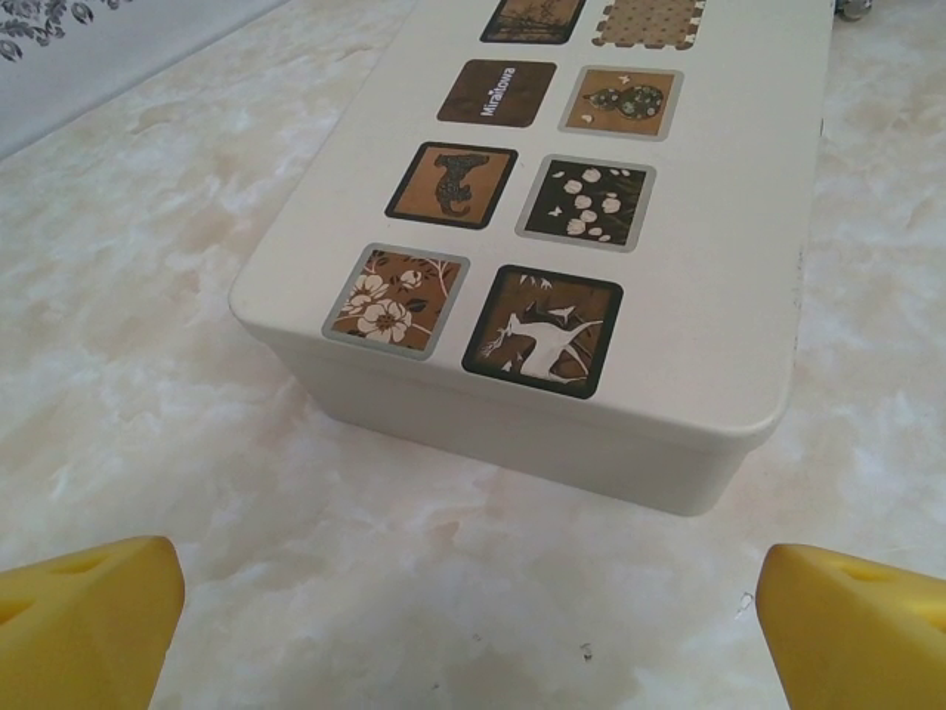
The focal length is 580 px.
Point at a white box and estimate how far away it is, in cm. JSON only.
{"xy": [685, 391], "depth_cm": 15.3}
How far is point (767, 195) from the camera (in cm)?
17.9
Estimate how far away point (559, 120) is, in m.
0.213
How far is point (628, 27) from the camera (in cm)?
23.4
